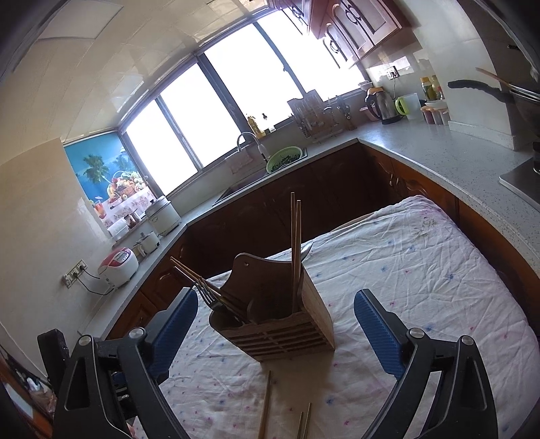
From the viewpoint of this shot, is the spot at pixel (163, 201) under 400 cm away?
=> yes
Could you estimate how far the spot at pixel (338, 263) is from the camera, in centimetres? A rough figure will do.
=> 44 cm
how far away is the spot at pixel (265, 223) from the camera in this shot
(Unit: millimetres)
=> 1510 mm
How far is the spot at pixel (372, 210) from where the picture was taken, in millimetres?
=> 1346 mm
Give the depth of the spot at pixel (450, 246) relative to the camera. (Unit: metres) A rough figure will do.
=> 0.29 m
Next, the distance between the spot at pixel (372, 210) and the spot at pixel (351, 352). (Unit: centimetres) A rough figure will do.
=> 127 cm
